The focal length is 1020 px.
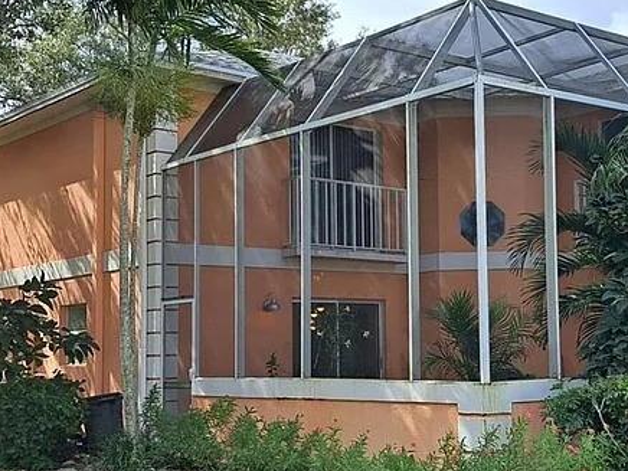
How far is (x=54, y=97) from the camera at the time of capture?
46.8ft

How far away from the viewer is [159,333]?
12.6m

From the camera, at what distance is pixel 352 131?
1100 centimetres

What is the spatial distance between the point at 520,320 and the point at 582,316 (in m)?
0.59

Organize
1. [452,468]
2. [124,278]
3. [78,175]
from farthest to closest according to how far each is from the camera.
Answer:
1. [78,175]
2. [124,278]
3. [452,468]

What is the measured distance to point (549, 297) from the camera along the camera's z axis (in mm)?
9063

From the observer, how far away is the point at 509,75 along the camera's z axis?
910 centimetres

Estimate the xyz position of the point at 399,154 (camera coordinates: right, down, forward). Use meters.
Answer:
(0.90, -0.84, 10.57)

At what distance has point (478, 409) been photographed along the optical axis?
832cm

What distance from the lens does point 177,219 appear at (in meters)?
12.8

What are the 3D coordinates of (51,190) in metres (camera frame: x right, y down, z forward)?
(-3.85, -0.66, 15.52)

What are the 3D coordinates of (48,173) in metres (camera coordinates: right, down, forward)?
(-3.91, -0.92, 15.62)

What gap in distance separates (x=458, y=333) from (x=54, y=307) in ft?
19.3

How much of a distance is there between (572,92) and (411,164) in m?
1.66

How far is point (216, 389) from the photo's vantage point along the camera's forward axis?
11.7m

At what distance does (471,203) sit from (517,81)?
1397 mm

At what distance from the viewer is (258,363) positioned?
1145 centimetres

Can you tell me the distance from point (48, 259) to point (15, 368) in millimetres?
3572

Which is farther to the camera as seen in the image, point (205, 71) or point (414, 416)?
point (205, 71)

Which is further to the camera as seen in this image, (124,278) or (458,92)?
(124,278)

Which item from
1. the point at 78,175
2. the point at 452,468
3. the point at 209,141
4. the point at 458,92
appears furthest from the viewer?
the point at 78,175

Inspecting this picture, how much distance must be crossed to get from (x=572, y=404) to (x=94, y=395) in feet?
24.8

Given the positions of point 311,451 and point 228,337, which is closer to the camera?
point 311,451
